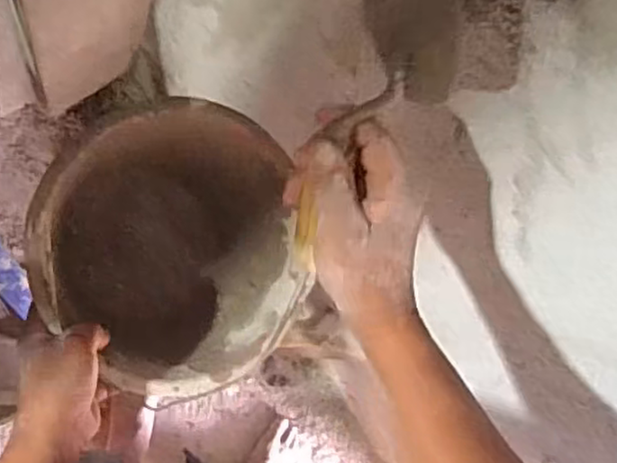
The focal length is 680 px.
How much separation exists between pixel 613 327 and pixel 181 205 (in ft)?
1.356

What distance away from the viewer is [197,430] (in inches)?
51.86

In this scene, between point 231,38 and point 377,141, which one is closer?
point 377,141

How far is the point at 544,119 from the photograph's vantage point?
477 mm

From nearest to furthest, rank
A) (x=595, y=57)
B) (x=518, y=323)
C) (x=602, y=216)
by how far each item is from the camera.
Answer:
(x=595, y=57) < (x=602, y=216) < (x=518, y=323)

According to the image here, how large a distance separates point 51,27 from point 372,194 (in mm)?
658

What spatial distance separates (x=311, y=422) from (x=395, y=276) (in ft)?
3.359

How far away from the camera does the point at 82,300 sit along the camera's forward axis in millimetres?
705

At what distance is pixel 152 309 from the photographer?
724 millimetres

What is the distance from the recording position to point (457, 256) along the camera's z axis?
0.681m

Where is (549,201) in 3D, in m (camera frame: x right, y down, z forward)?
(0.164, -0.020, 0.524)

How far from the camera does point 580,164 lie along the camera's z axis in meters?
0.475

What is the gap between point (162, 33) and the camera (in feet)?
3.365

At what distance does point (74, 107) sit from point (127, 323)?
0.762m

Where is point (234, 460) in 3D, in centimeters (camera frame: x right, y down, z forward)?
(-15.0, 45.2, 132.1)

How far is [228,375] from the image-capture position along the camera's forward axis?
1.989ft

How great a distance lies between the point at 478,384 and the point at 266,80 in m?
0.420

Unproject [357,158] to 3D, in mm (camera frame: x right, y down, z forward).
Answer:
(27, -46, 446)

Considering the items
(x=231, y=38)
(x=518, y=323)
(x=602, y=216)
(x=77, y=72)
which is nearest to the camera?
(x=602, y=216)

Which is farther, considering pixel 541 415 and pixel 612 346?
pixel 541 415

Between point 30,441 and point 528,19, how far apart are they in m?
0.426

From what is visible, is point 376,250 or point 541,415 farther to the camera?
point 541,415

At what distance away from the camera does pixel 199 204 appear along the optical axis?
735 mm
